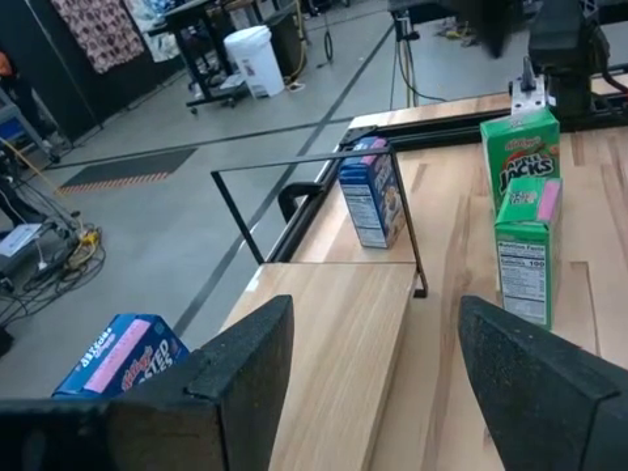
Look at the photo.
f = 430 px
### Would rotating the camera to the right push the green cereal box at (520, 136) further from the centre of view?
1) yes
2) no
2

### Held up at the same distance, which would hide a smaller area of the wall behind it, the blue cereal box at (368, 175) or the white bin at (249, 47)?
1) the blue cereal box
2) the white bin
1

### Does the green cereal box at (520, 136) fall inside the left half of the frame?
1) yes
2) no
2

